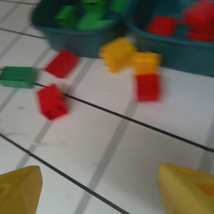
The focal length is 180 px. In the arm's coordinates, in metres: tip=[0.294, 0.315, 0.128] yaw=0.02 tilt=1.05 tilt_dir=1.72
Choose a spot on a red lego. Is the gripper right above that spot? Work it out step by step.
Red lego: pixel (52, 102)
Spot straight below the gripper: (123, 197)
Offset right in the image ~ -0.080 m
Offset up in the image ~ 0.113 m
Image right, in the arm's axes = (cos(yaw), sin(yaw)) = (cos(0.02), sin(0.02)) = (1.000, 0.020)
Image up, in the arm's axes = (-sin(yaw), cos(yaw)) = (-0.020, 1.000)
Move = offset right * image right + offset up * image up = -0.080 * (1.000, 0.020) + 0.113 * (-0.020, 1.000) = (-0.082, 0.111) m
Target = tip + move = (0.294, 0.315) + (-0.082, 0.111) = (0.212, 0.426) m
Distance to move = sqrt((-0.082)**2 + 0.111**2) = 0.138 m
Lined up (within 0.02 m)? 0.138 >= 0.02, so no
